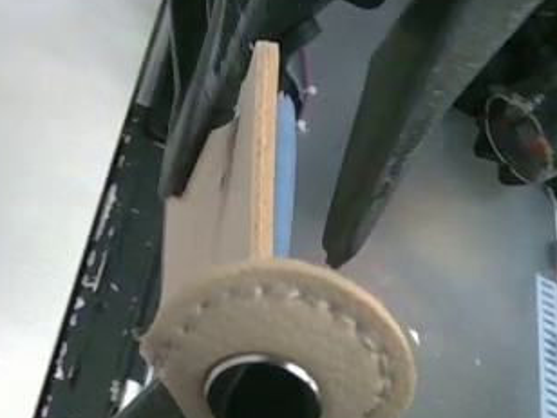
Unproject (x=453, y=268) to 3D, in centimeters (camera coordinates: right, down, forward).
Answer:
(16.6, 5.7, 75.2)

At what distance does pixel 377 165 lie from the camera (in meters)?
0.17

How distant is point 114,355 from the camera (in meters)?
0.52

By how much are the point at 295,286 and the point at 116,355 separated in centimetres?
46.5

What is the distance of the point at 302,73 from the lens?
2.350 feet

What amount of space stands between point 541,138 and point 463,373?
0.28m

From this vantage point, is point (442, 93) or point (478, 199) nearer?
point (442, 93)

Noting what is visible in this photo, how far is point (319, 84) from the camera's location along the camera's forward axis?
2.445 ft

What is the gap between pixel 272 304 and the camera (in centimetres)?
7.5

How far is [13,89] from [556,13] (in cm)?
62.0

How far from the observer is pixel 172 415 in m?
0.09

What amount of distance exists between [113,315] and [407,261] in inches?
11.88

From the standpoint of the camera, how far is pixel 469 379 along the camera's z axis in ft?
2.32

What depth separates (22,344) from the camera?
48.4cm

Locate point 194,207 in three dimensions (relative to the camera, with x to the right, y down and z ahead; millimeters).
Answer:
(-16, 0, 150)

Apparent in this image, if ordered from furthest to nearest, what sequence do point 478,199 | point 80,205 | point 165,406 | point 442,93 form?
point 478,199
point 80,205
point 442,93
point 165,406

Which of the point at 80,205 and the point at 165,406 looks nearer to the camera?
the point at 165,406

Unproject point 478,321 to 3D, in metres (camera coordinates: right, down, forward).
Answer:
(0.189, 0.107, 0.746)

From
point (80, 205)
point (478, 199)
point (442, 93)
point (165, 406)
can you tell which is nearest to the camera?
point (165, 406)

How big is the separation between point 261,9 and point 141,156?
0.45 meters

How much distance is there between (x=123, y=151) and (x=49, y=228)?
0.09m

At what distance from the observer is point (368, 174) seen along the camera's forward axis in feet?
0.56
